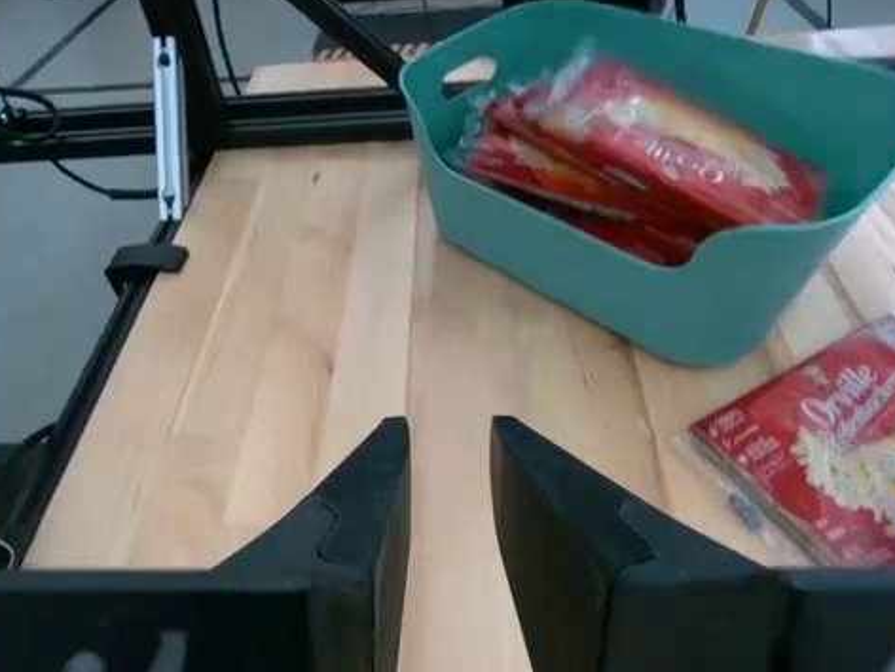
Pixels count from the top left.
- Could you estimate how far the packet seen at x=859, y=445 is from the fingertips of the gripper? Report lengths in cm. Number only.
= 29.6
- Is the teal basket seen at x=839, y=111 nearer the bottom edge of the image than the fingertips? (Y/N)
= N
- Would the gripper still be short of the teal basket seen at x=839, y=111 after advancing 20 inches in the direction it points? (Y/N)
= N
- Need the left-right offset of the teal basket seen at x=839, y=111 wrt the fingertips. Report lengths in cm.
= 24.8 right
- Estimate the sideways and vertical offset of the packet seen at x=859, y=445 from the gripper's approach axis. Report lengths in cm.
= 22.0 right; 10.2 down
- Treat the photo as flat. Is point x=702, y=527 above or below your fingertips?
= below
